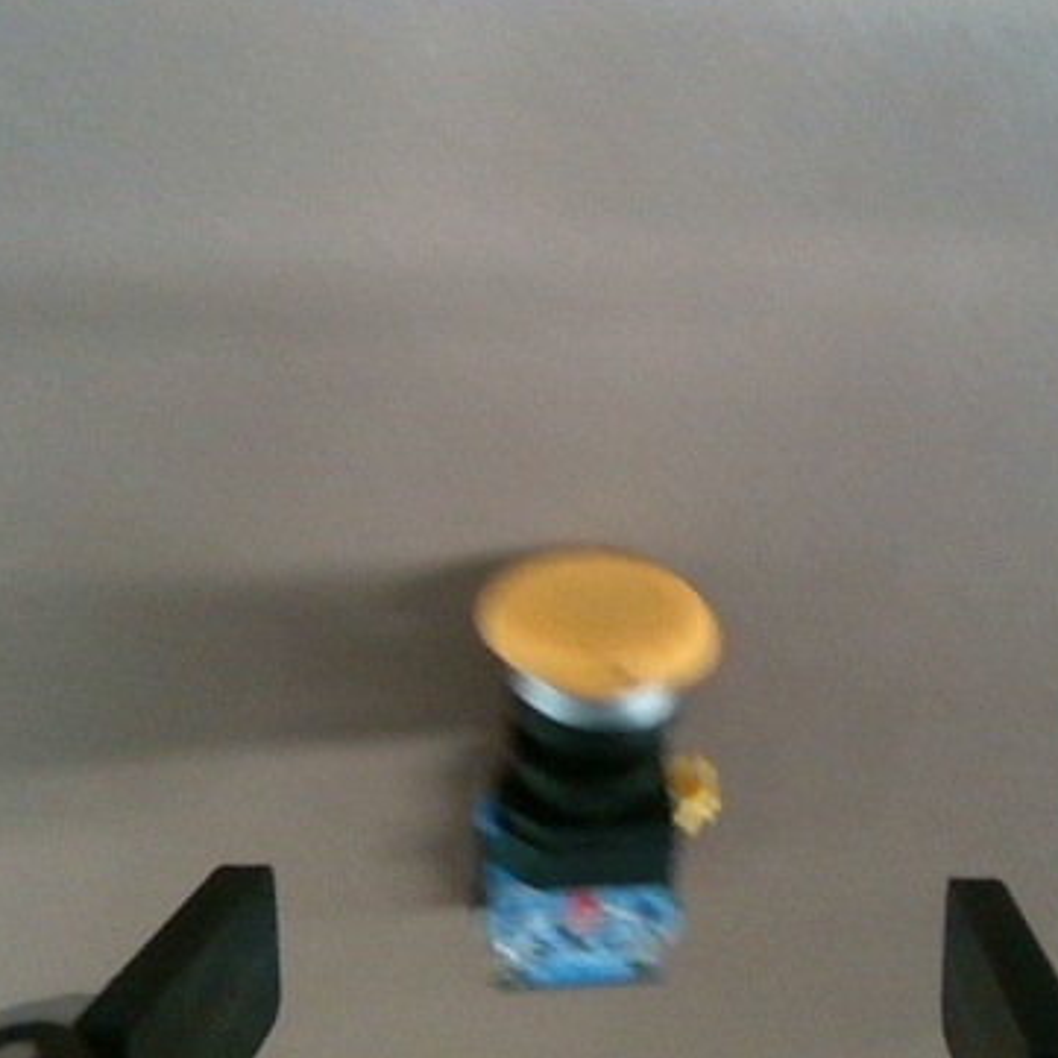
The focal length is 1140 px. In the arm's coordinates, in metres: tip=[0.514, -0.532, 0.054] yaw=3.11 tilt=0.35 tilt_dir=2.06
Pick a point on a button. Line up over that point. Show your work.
Button: at (593, 751)
Going straight down, the gripper lands at: (588, 806)
Offset right in the image ≈ 0.002 m
Offset up in the image ≈ 0.011 m
Image right, in the arm's axes = (cos(yaw), sin(yaw)) = (cos(3.11), sin(3.11)) = (-1.000, 0.032)
Image up, in the arm's axes = (-sin(yaw), cos(yaw)) = (-0.032, -1.000)
Move = offset right × image right + offset up × image up = 0.002 × (-1.000, 0.032) + 0.011 × (-0.032, -1.000) = (-0.002, -0.011) m
Target = tip + move = (0.514, -0.532) + (-0.002, -0.011) = (0.512, -0.543) m
Length of the move = √((-0.002)² + (-0.011)²) = 0.011 m
Already lined up (within 0.02 m)? 0.011 < 0.02, so yes
